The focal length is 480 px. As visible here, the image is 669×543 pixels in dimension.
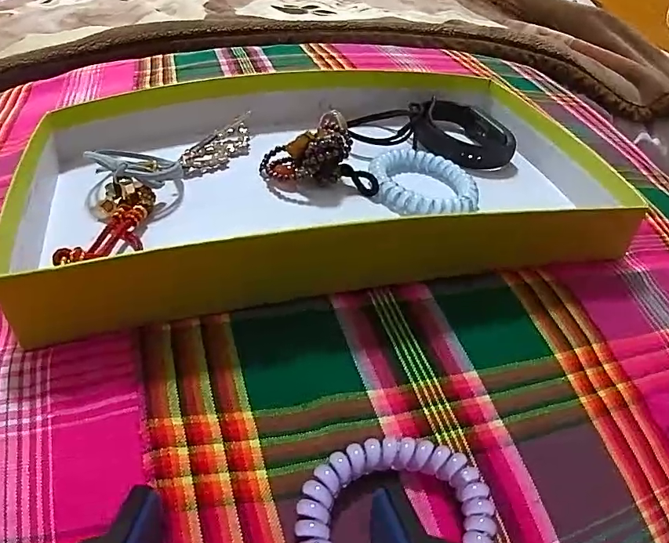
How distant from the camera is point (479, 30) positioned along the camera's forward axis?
585 millimetres

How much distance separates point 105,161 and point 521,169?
0.230 metres

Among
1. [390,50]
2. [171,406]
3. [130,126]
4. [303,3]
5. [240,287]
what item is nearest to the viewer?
[171,406]

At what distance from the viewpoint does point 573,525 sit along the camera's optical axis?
0.381 ft

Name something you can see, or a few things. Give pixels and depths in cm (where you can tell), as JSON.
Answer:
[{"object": "beaded bracelet", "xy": [311, 154]}, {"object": "light blue coil tie", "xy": [425, 182]}, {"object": "purple coil hair tie", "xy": [398, 457]}, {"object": "brown blanket", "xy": [272, 13]}, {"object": "black band", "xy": [468, 139]}, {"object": "yellow-green tray", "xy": [311, 280], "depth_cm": 16.4}]

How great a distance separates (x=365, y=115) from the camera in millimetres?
286

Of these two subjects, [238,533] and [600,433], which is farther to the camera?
[600,433]

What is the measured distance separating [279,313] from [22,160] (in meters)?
0.135

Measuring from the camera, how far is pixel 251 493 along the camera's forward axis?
0.379ft

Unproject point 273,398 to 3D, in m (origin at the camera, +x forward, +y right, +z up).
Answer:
(0.139, -0.018, -0.038)

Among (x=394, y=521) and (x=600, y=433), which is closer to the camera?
(x=394, y=521)

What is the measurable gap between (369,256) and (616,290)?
0.129 meters

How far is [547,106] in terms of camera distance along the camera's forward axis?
1.231 feet

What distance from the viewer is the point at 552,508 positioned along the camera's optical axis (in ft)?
0.394

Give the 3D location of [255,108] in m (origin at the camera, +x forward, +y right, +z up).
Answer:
(0.264, -0.042, 0.095)

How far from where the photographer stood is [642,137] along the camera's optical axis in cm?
67.6

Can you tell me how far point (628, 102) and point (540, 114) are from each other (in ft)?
1.925

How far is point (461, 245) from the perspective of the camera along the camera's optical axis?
17.4cm
